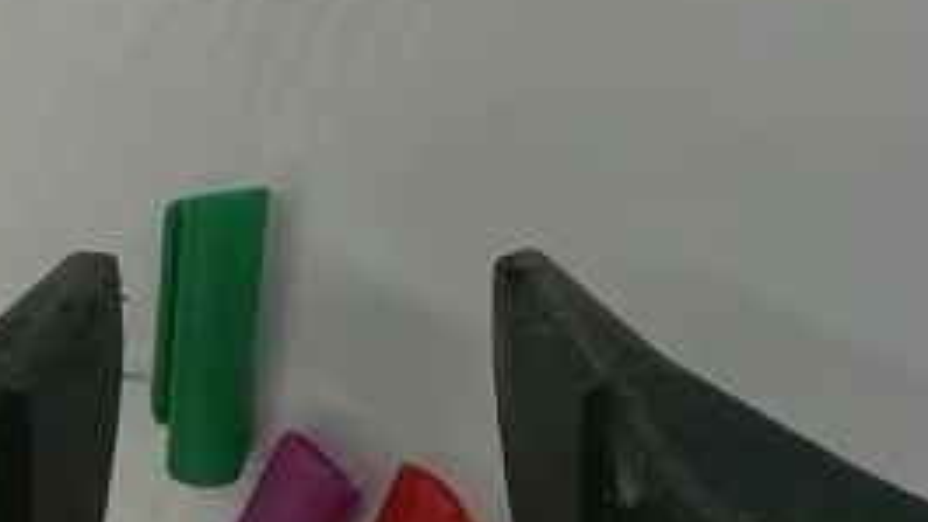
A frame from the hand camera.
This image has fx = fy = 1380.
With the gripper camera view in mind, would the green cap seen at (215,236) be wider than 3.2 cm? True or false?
false
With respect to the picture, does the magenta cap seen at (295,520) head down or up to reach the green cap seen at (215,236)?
up
